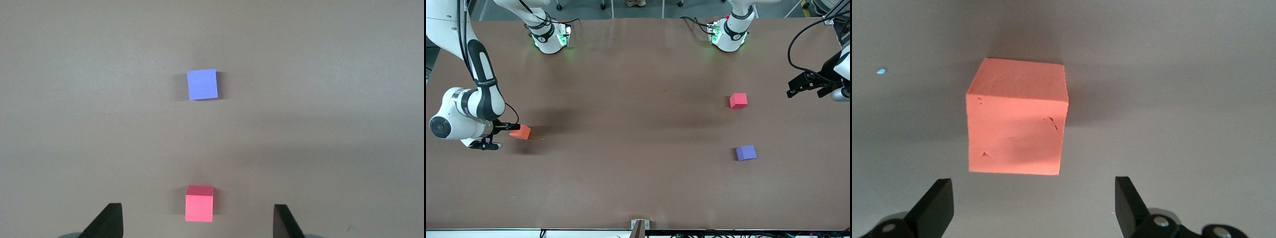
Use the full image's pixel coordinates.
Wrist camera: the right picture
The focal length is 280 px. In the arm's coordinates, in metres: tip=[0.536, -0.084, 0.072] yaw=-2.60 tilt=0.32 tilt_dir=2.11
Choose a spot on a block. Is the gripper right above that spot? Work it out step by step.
Block: pixel (1016, 116)
Spot straight below the gripper: (1036, 149)
Offset right in the picture ~ -0.011 m
Offset up in the picture ~ 0.026 m
Picture right, in the arm's axes = (cos(yaw), sin(yaw)) = (cos(-2.60), sin(-2.60)) = (-0.857, -0.516)
Picture up, in the arm's axes = (-sin(yaw), cos(yaw)) = (0.516, -0.857)
Move = offset right * picture right + offset up * picture up = -0.011 * (-0.857, -0.516) + 0.026 * (0.516, -0.857) = (0.023, -0.017) m
Goal = tip + move = (0.536, -0.084) + (0.023, -0.017) = (0.559, -0.101) m
Distance to move = sqrt(0.023**2 + (-0.017)**2) = 0.029 m
Lined up (within 0.02 m)? 0.029 >= 0.02, so no
